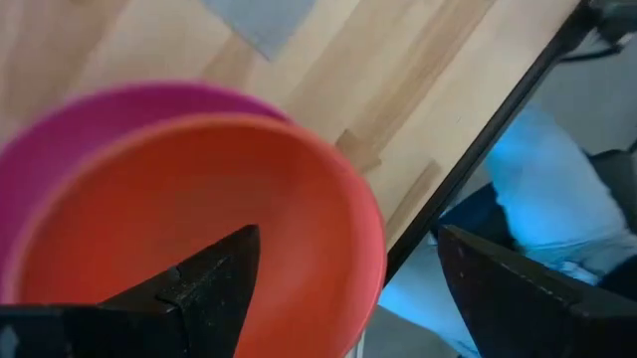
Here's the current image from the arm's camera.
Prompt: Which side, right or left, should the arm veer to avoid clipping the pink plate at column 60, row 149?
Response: right

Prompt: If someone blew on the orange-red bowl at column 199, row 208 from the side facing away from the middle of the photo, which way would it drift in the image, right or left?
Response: right

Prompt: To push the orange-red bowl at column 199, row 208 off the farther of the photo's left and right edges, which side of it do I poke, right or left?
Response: left

